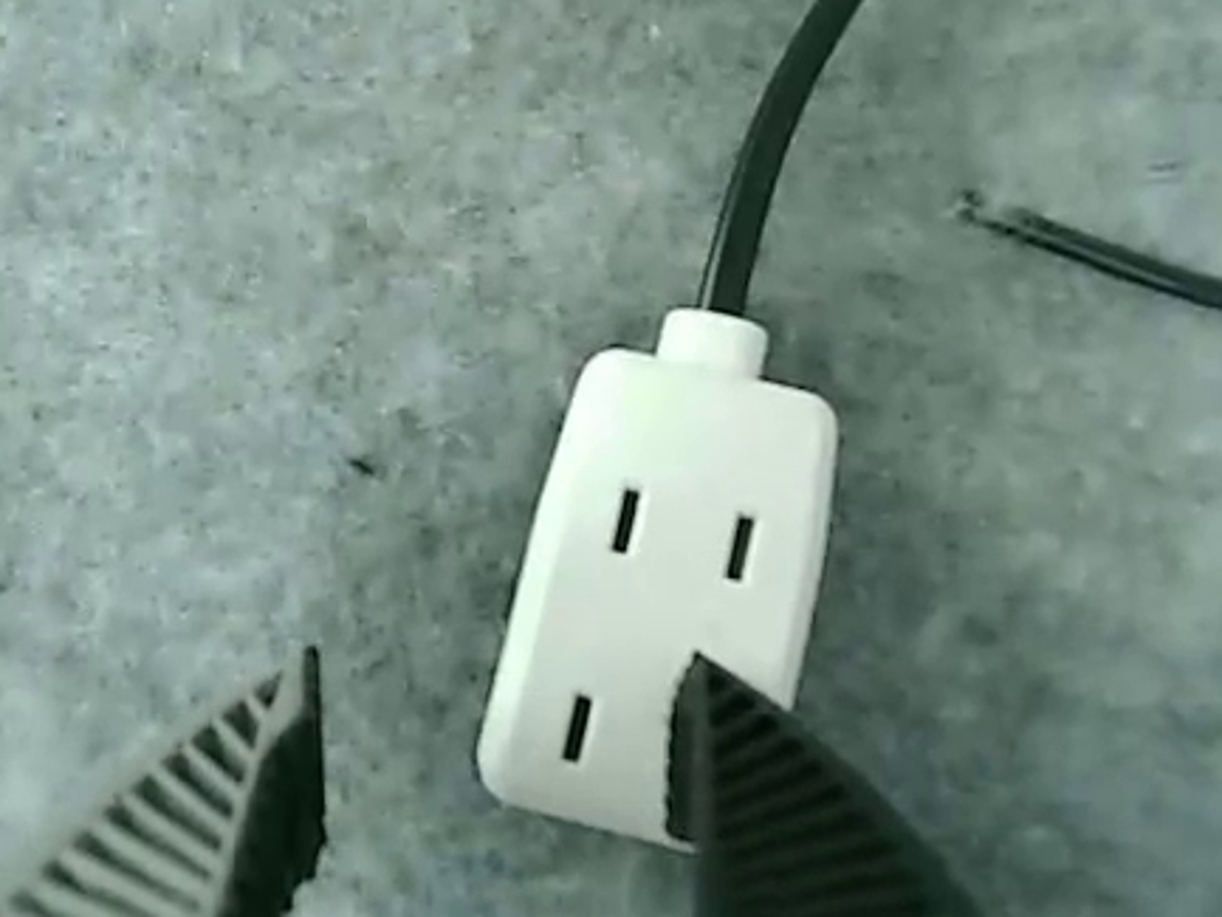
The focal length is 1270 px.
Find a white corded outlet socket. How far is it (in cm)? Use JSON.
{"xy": [681, 514], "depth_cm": 13.0}
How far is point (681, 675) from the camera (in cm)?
12.8
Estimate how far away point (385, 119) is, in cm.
16.0
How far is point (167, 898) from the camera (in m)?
0.089
